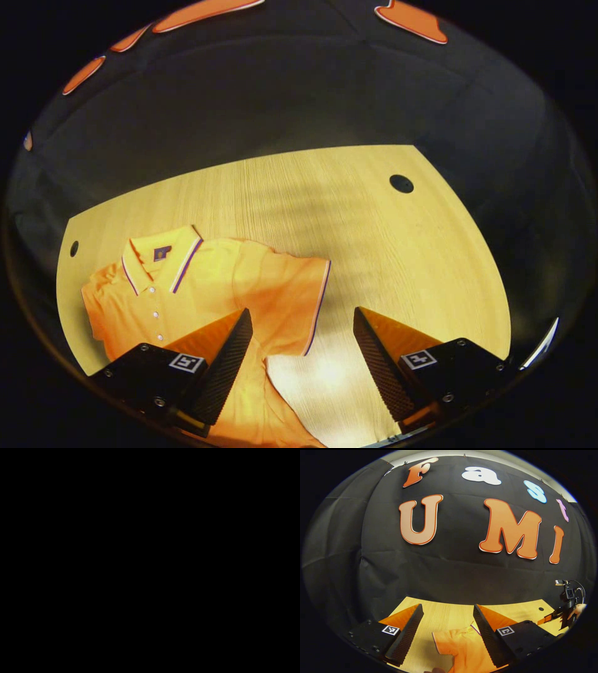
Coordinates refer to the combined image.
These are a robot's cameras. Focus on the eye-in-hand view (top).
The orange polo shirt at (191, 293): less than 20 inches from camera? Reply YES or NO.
YES
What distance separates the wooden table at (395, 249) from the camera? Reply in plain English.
The wooden table at (395, 249) lies at roughly 281 millimeters from the camera.
